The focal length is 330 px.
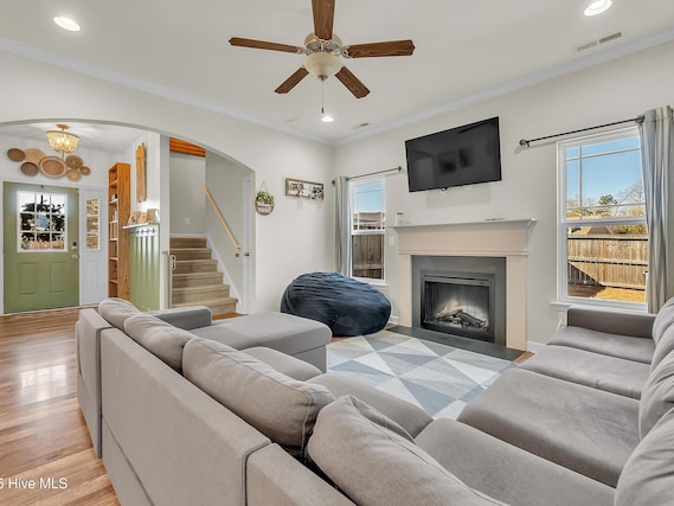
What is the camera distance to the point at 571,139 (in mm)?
3183

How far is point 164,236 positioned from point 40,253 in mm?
3012

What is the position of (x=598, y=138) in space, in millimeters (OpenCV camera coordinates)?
(2433, -1067, 3072)

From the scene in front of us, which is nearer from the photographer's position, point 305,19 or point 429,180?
point 305,19

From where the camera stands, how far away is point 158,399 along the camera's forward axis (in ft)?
3.47

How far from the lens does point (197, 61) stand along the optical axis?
10.2 ft

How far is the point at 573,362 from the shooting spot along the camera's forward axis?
1.85 meters

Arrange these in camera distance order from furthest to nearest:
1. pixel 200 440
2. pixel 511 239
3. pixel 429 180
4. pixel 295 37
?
pixel 429 180, pixel 511 239, pixel 295 37, pixel 200 440

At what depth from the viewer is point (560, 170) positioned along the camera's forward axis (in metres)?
3.29

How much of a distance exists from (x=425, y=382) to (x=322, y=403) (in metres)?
2.13

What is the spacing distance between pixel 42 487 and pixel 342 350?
245 centimetres

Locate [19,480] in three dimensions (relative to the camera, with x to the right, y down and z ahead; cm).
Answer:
(-155, 111, 164)

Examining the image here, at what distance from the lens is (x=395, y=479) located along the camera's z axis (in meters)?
0.56

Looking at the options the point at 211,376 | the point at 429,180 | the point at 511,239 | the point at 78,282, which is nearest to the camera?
the point at 211,376

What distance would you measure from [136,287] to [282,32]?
4.44 metres

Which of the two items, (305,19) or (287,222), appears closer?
(305,19)

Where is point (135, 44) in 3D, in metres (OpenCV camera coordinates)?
(-1.71, -1.77, 2.85)

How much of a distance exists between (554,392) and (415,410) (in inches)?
26.2

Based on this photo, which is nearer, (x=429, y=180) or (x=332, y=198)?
(x=429, y=180)

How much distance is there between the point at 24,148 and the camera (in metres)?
5.58

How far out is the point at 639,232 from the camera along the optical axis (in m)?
2.92

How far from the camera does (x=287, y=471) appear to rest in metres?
0.64

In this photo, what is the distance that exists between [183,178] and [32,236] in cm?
262
